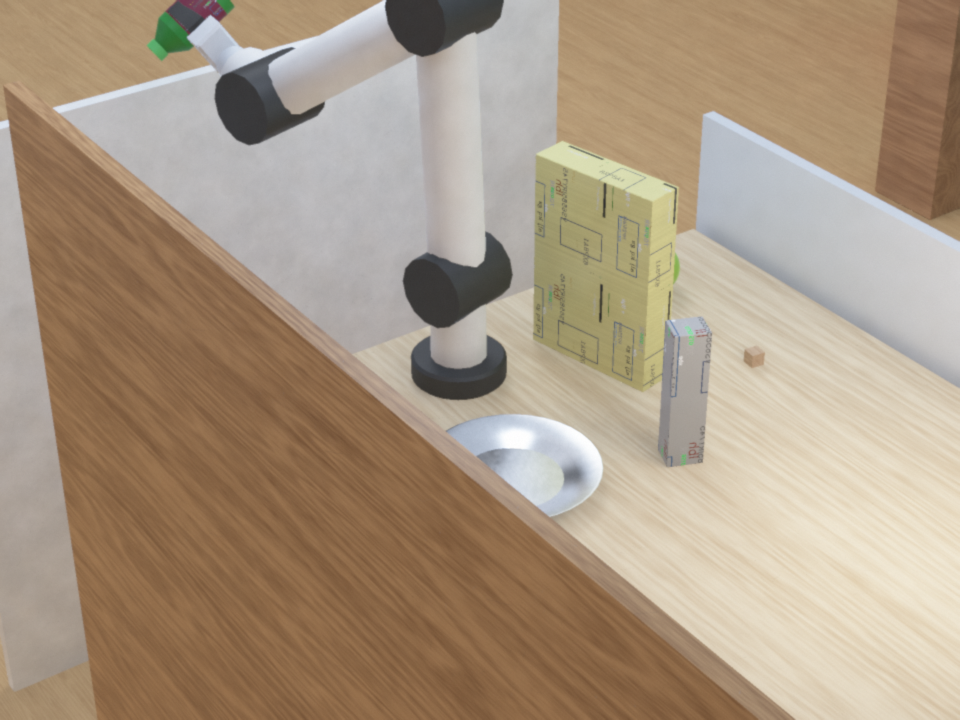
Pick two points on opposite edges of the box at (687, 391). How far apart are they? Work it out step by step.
Real size ~ 5.6 cm
Endpoints: (661, 390), (707, 393)
Apparent size = sqrt((707 - 661)**2 + (393 - 390)**2) = 46 px
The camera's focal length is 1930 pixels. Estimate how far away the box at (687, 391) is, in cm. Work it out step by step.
Depth = focal length * real size / apparent size = 1930 * 5.6 / 46 = 235.0 cm
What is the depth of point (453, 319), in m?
2.467
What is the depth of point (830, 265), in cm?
272.0
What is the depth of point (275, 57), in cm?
247.6
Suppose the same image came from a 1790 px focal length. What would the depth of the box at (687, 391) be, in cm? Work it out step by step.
Depth = focal length * real size / apparent size = 1790 * 5.6 / 46 = 217.9 cm
